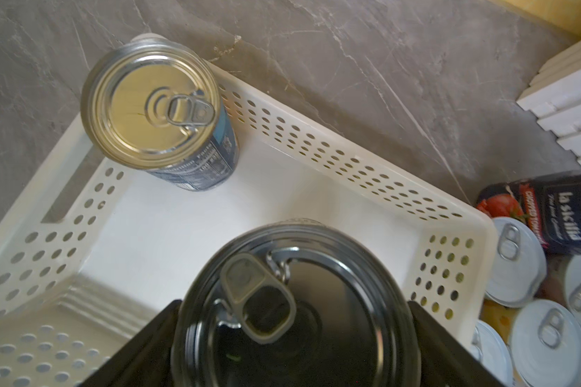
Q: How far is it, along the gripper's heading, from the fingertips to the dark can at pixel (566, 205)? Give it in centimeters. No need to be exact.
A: Approximately 11 centimeters
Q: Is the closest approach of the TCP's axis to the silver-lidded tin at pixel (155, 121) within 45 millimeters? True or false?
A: False
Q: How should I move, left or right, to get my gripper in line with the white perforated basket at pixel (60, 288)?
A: Left
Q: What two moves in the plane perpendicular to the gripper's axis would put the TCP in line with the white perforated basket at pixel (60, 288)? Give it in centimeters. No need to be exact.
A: Left: 22 centimeters / down: 10 centimeters
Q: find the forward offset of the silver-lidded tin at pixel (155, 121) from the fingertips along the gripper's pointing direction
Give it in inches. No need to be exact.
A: Approximately 4 inches
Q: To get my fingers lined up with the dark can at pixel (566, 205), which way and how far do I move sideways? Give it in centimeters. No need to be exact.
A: Right: 23 centimeters
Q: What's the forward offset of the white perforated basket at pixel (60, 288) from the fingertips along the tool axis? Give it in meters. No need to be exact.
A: Approximately 0.09 meters
